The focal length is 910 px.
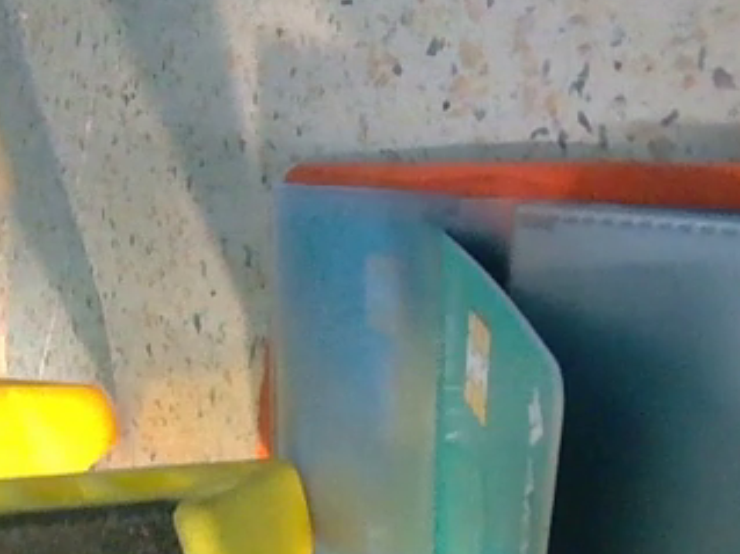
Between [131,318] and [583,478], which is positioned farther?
[131,318]

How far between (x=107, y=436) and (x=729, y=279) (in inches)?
7.05

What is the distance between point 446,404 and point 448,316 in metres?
0.01

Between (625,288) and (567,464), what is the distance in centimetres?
2.3

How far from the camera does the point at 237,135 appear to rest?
0.581 ft

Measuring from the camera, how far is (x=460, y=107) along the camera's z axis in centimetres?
12.3

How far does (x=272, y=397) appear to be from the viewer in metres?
0.17

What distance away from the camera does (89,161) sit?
0.807 feet

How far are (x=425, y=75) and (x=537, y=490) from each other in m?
0.07

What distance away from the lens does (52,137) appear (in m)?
0.27

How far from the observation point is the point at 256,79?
170 millimetres

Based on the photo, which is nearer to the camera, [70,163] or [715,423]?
[715,423]

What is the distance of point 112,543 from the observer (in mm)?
108

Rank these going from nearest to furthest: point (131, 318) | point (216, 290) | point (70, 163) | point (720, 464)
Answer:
point (720, 464), point (216, 290), point (131, 318), point (70, 163)

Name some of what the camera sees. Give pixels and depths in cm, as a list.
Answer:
- teal card [492, 457]: 10.3 cm

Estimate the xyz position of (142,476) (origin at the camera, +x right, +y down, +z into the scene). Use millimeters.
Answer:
(-31, 27, 129)

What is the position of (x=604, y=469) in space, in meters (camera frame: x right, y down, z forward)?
(0.026, 0.022, 0.098)

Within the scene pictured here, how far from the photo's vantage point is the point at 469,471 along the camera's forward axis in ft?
0.37
